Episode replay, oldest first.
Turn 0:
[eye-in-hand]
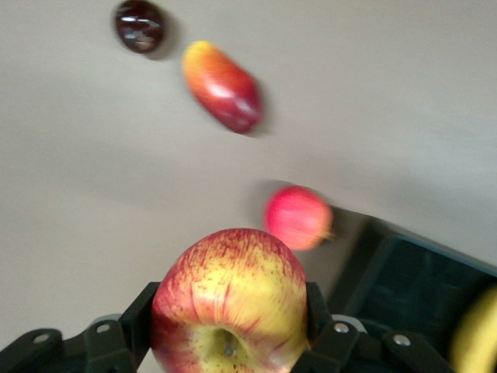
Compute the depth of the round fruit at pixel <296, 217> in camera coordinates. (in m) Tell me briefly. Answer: 0.344 m.
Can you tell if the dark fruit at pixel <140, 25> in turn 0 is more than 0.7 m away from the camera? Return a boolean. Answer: false
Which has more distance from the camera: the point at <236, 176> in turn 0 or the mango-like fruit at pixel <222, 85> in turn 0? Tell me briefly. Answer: The point at <236, 176> in turn 0, by depth.
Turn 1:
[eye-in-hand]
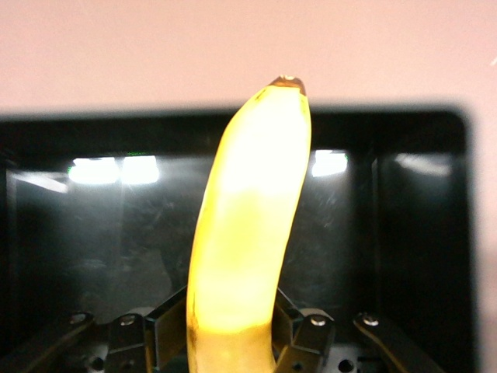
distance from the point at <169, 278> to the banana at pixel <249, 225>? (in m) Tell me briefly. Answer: Looks like 0.157 m.
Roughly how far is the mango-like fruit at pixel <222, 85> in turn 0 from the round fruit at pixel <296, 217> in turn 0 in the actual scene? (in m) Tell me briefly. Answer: Looks like 0.171 m.
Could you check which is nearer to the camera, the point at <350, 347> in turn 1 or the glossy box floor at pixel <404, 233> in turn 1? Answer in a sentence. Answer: The point at <350, 347> in turn 1 is nearer the lens.
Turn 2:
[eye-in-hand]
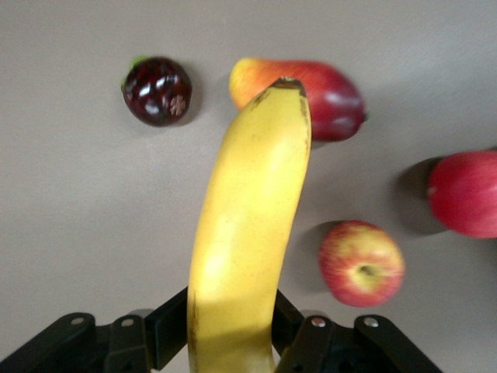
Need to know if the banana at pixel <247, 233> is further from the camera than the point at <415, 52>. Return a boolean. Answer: false
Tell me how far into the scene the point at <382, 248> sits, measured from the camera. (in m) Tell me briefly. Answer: 0.252 m.
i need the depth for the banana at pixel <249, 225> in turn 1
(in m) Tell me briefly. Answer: Estimated at 0.110 m.
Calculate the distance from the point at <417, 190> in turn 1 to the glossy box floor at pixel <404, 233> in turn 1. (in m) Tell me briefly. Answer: Straight line: 0.034 m.
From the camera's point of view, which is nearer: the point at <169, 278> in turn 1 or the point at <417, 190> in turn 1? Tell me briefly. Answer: The point at <417, 190> in turn 1, I think.
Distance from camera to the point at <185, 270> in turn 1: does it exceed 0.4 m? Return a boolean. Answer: false
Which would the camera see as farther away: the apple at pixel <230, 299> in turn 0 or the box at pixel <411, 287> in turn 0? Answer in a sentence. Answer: The box lies farther out.
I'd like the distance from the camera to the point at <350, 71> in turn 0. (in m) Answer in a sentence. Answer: The depth is 0.371 m.
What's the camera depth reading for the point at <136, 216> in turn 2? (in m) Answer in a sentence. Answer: It's 0.326 m away.
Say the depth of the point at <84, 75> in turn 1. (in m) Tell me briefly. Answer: Approximately 0.248 m.
